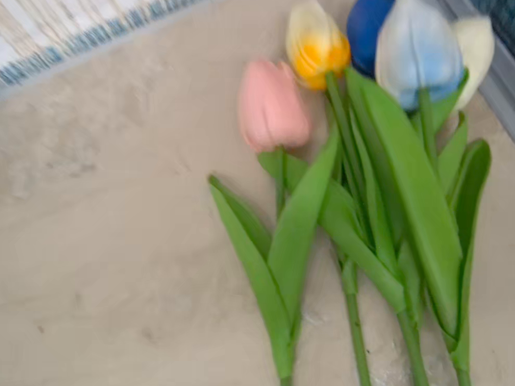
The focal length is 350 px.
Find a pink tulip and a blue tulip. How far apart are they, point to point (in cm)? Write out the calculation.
Pink tulip: at (273, 111), depth ≈ 17.1 cm
Blue tulip: at (374, 4), depth ≈ 18.3 cm
Difference across the image ≈ 7.7 cm
Depth difference = 18.3 − 17.1 = 1.2 cm
Distance = √(difference across the image² + depth difference²) = √(7.7² + 1.2²) = 7.8 cm
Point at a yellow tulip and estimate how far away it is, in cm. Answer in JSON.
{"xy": [318, 50], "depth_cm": 18.1}
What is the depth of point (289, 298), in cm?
16.4
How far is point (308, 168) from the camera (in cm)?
16.4
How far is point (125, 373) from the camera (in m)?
0.183
